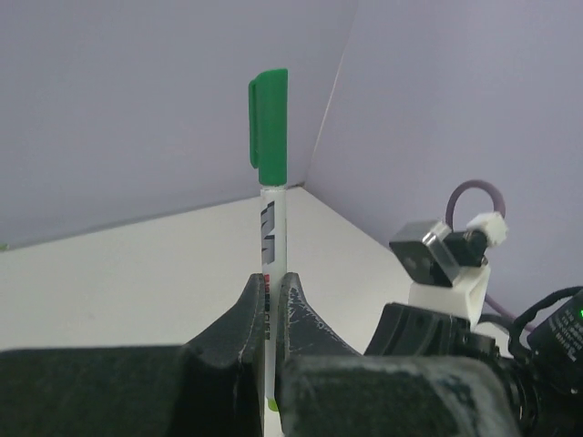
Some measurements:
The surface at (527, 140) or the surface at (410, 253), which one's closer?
The surface at (410, 253).
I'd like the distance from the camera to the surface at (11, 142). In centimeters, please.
47.1 centimeters.
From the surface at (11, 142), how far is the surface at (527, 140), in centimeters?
78.8 centimeters.
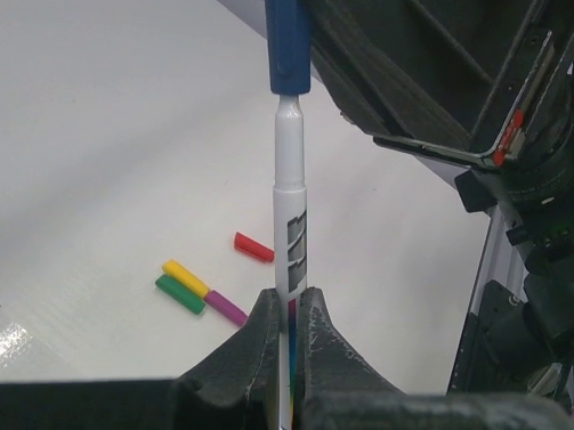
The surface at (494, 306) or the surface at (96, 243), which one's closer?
The surface at (96, 243).
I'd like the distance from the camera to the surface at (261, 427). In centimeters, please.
6.6 centimeters.
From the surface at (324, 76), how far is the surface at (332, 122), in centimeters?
48.7 centimeters.
